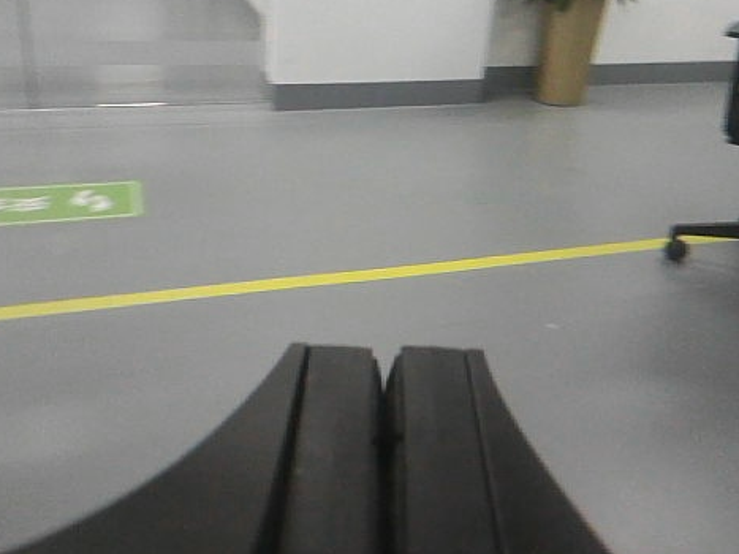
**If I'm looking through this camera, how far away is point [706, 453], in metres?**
1.499 metres

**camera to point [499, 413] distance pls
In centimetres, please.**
11.1 centimetres

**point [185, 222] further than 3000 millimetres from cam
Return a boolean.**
False

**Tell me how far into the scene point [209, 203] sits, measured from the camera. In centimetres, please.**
251.2 centimetres

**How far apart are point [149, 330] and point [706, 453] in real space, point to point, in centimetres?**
120.9 centimetres

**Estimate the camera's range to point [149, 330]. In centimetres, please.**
184.5 centimetres

